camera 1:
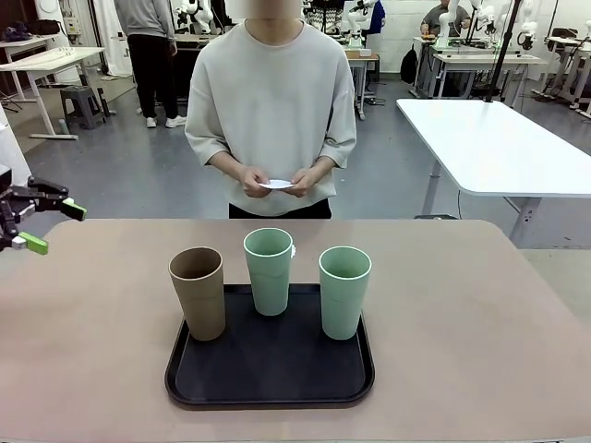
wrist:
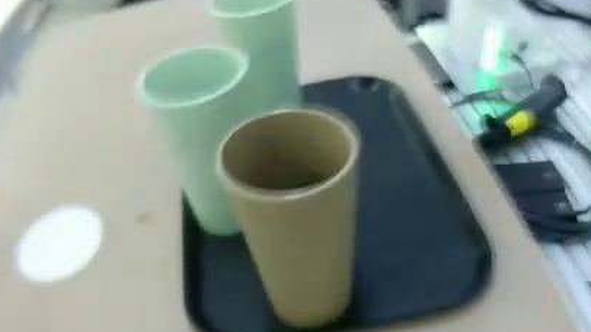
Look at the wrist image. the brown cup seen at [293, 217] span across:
0.077 m.
